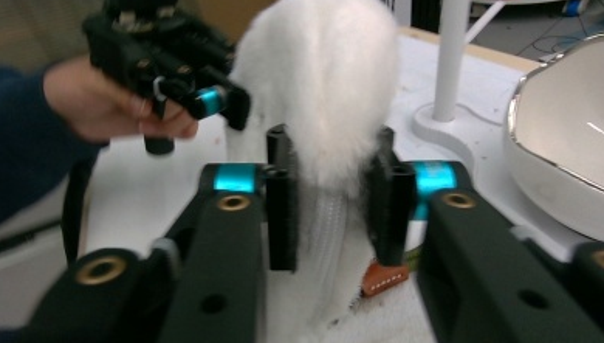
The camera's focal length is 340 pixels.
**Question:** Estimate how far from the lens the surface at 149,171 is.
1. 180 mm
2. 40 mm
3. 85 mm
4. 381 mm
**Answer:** 4

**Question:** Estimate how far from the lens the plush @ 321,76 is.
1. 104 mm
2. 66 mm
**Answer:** 1

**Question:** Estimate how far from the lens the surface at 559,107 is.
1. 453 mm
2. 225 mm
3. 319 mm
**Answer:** 2

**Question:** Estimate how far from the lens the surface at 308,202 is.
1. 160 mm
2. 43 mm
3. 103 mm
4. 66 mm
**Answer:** 3

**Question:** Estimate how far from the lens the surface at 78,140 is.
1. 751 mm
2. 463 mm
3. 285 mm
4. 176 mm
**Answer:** 3

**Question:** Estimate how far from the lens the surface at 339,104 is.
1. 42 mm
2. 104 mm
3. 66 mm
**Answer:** 2

